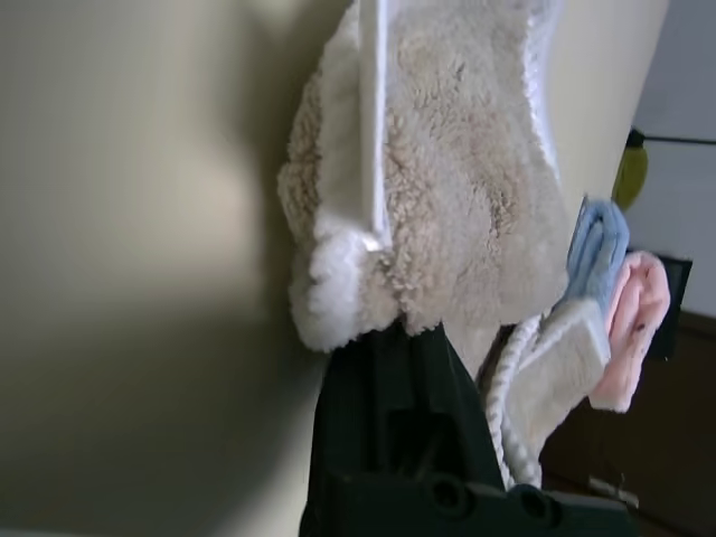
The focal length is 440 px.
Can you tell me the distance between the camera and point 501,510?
6.0cm

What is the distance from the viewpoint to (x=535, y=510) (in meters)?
0.063
